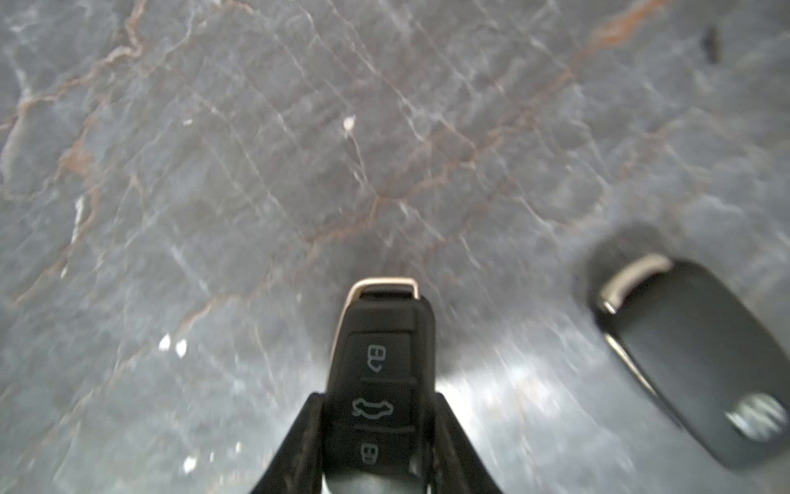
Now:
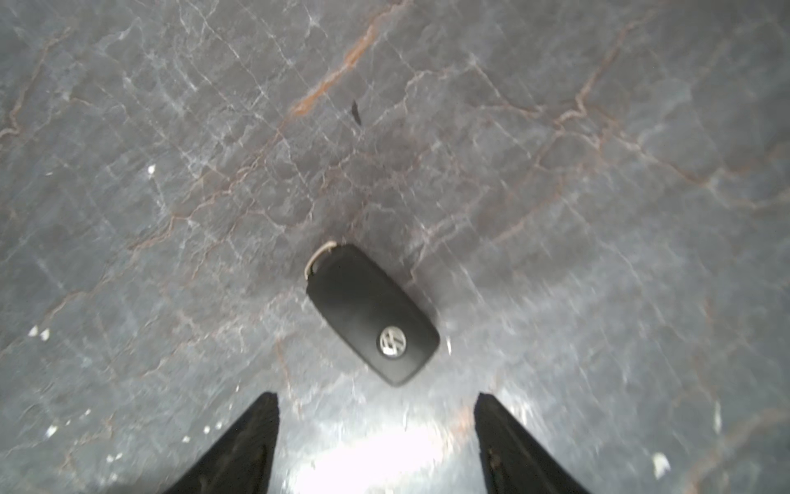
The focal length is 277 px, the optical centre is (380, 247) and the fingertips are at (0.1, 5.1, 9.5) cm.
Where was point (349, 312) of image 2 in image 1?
[695, 373]
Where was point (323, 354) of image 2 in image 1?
[582, 403]
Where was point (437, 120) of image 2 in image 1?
out of view
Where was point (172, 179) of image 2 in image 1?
[381, 140]
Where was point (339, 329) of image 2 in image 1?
[662, 388]
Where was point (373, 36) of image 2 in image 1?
out of view
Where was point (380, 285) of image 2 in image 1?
[753, 334]
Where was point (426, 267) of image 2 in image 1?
[773, 296]
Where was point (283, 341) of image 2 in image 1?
[525, 383]
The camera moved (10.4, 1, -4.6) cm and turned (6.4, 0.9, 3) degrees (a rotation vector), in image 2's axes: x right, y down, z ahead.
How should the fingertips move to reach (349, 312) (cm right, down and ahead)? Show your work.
In image 1: (695, 373)
Lens distortion: small
With the camera's turn undone = (695, 373) rotated by (-6.4, -0.9, -3) degrees = (709, 392)
Parallax in x = 709 - 349 = 360 px
Pixels from centre = 709 - 380 = 329 px
Depth = (focal length * move right - pixels from centre * move ahead) / parallax = (277 * 10.4 - 329 * (-4.6)) / 360 = (2880.8 - (-1513.4)) / 360 = 4394.2 / 360 = 12.2 cm
Right of the camera ~ -1.4 cm
Down from the camera ~ 2.7 cm
From the fingertips = (right, down, depth) - fingertips = (-1.4, 2.7, 12.2) - (0.1, 5.1, 9.5) = (-1.5, -2.4, 2.7) cm
Between the fingers? no
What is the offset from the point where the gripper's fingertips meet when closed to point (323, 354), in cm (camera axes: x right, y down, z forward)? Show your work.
In image 1: (582, 403)
Lens distortion: small
With the camera's turn undone = (582, 403) rotated by (-6.4, -0.9, -3) degrees = (599, 433)
Parallax in x = 599 - 323 = 276 px
Pixels from centre = 599 - 380 = 219 px
Depth = (focal length * move right - pixels from centre * move ahead) / parallax = (277 * 10.4 - 219 * (-4.6)) / 276 = (2880.8 - (-1007.4)) / 276 = 3888.2 / 276 = 14.1 cm
Right of the camera ~ -2.9 cm
Down from the camera ~ 5.1 cm
From the fingertips = (right, down, depth) - fingertips = (-2.9, 5.1, 14.1) - (0.1, 5.1, 9.5) = (-3.0, 0.0, 4.6) cm
Between the fingers? no
